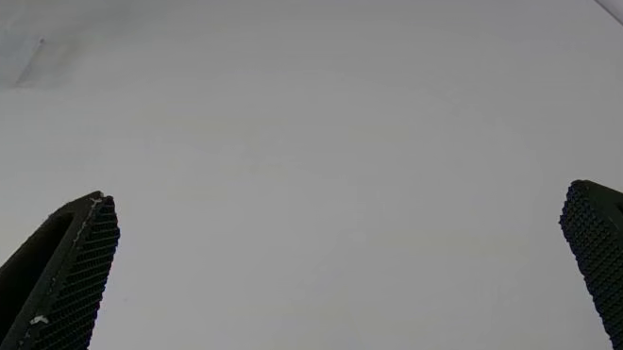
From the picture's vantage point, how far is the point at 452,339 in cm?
28.9

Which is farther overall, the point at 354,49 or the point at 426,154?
the point at 354,49

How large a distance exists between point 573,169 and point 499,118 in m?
0.07

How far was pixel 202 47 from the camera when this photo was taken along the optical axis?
57.1 centimetres

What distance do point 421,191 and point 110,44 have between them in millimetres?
359

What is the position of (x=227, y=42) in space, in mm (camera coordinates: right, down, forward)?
(-77, -120, 573)

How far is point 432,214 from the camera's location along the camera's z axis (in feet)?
1.19

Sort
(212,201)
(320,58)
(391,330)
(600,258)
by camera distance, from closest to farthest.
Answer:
(600,258)
(391,330)
(212,201)
(320,58)

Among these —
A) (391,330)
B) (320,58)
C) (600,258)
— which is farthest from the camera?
(320,58)

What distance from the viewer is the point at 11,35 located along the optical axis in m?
0.54

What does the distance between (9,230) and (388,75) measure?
11.82 inches

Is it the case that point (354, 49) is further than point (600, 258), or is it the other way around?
point (354, 49)

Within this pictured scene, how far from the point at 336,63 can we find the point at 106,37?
0.795 feet

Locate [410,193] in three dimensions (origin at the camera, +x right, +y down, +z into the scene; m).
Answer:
(0.060, 0.012, 0.380)

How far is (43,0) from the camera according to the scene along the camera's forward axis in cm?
71.4

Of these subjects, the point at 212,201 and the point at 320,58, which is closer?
the point at 212,201

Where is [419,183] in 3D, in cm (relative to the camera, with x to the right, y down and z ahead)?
(6.7, 0.6, 38.7)

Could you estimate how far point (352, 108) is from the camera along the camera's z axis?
1.521 feet

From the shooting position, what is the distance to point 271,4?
0.64m

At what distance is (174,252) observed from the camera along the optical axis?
0.35 m

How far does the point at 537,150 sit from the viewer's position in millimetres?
406

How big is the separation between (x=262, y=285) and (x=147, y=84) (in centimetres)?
26.1

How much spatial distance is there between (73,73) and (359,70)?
0.829 ft
